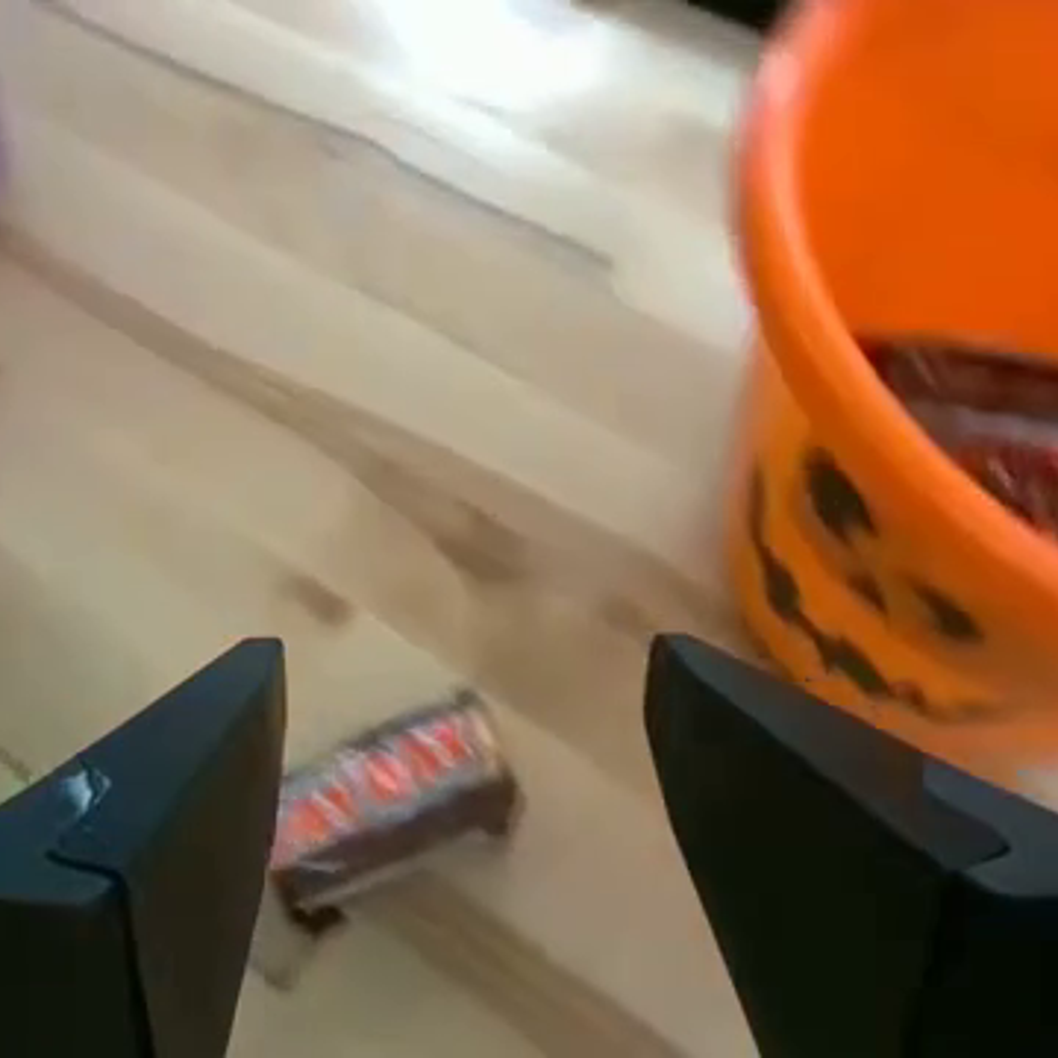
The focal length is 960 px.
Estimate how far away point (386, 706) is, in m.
0.252
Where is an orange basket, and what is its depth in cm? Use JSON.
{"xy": [994, 559], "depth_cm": 12.4}
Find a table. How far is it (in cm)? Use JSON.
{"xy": [351, 354], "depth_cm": 30.2}
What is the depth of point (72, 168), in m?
0.344
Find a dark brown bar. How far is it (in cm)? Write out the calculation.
Position in the image: (392, 794)
Endpoints: (356, 740), (408, 861)
Apparent span = √((408 - 356)² + (861 - 740)²) = 132 px
Actual span ≈ 3.0 cm
Depth = focal length × actual span / apparent span = 960 × 3.0 / 132 = 21.8 cm
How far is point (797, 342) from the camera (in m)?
0.141
